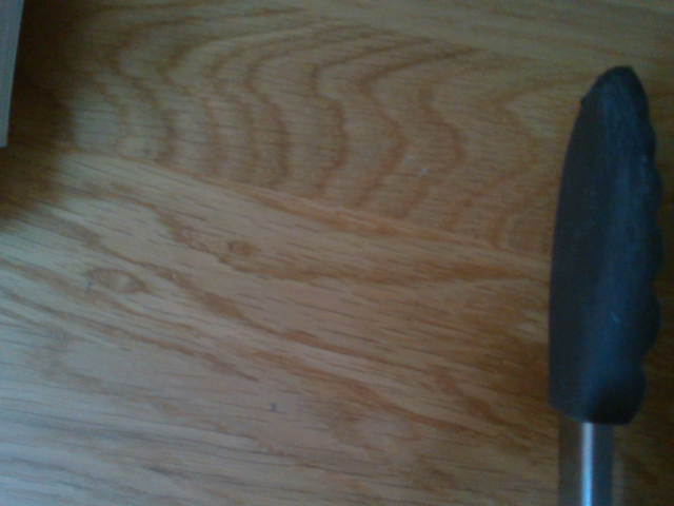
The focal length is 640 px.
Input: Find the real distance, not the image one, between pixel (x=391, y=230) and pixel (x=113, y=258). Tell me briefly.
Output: ~7.2 centimeters
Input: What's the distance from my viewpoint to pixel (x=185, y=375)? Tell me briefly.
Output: That's 16.4 centimeters.
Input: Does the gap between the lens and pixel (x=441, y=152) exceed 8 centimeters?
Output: yes
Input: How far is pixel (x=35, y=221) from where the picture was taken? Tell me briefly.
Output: I'd say 16.9 centimeters.
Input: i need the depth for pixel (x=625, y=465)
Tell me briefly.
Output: Maybe 16.0 centimeters.
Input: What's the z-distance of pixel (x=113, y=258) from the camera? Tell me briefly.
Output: Roughly 16.6 centimeters.
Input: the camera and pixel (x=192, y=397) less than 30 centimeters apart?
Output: yes
